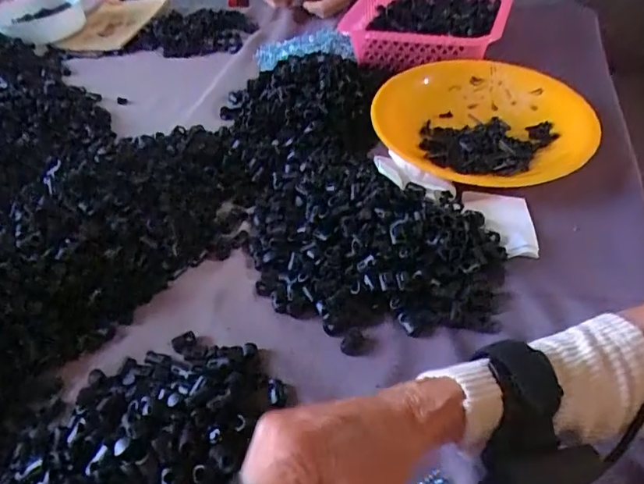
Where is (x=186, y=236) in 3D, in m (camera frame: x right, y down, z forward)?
(-0.135, -0.005, 0.515)

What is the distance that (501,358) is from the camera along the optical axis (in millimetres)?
298

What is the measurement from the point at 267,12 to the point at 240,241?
61.5cm

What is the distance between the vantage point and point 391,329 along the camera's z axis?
0.435 metres

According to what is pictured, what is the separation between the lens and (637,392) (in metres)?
0.304

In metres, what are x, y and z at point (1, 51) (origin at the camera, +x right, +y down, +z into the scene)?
(-0.529, -0.315, 0.856)

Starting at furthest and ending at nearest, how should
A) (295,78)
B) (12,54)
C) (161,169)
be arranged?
(12,54) > (295,78) > (161,169)

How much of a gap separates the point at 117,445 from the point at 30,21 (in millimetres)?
915

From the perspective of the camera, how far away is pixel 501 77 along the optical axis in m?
0.672

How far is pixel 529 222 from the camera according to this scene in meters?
0.504

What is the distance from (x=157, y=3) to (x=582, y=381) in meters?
0.987

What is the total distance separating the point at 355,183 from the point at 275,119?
16.6 centimetres

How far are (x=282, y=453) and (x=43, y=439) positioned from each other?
234 millimetres

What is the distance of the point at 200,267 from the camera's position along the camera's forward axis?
507 millimetres

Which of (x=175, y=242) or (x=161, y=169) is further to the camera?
(x=161, y=169)

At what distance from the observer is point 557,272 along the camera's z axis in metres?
0.479

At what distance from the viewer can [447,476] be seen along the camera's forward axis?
1.138ft

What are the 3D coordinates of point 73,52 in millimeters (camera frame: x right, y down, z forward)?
(-440, -335, 918)

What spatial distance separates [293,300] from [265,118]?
0.278 metres

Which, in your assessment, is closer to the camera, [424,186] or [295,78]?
[424,186]

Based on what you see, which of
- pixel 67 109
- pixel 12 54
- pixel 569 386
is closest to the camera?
pixel 569 386

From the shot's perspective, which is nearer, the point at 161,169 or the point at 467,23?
the point at 161,169

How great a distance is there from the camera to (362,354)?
0.426 metres
